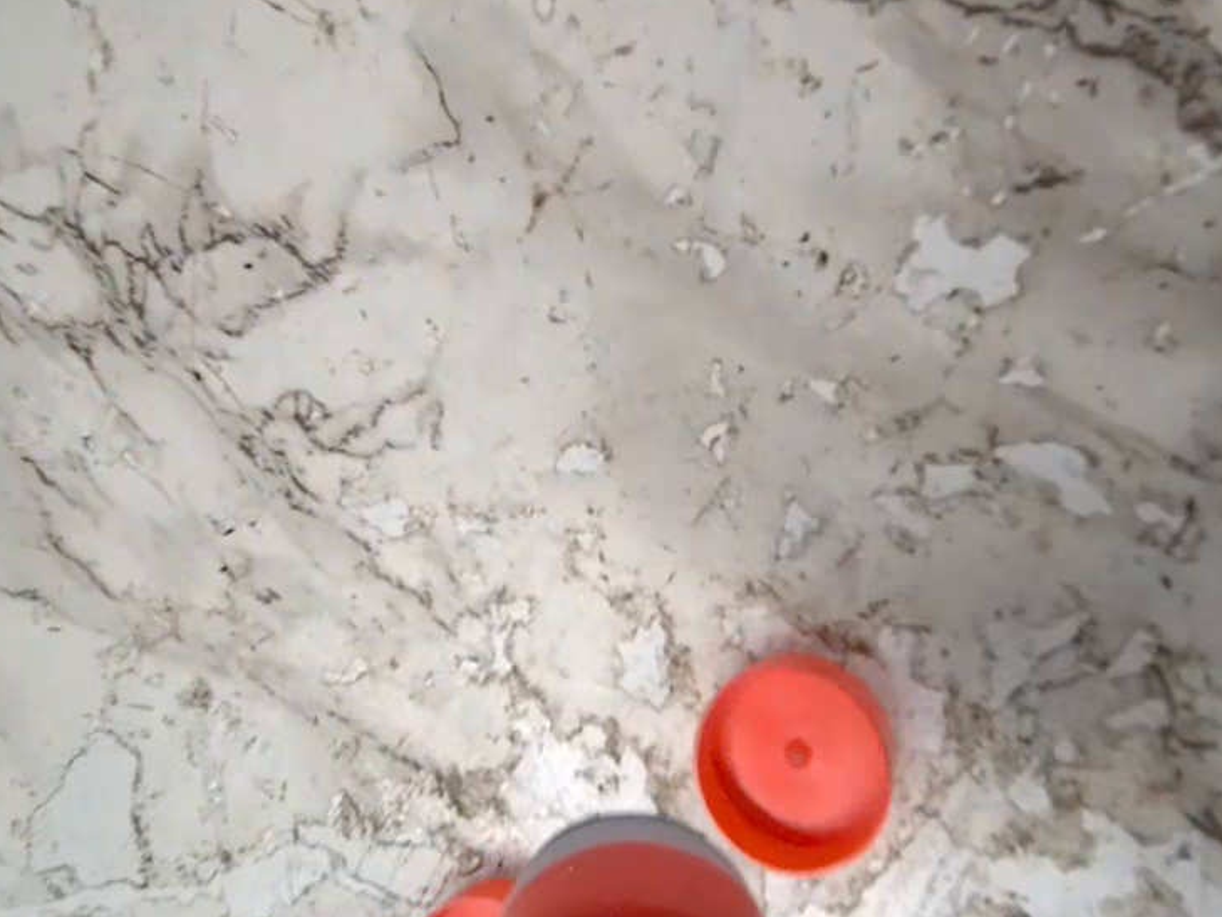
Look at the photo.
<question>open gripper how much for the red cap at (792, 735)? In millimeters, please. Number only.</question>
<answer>25</answer>
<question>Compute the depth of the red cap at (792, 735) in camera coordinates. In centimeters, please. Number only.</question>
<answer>15.4</answer>
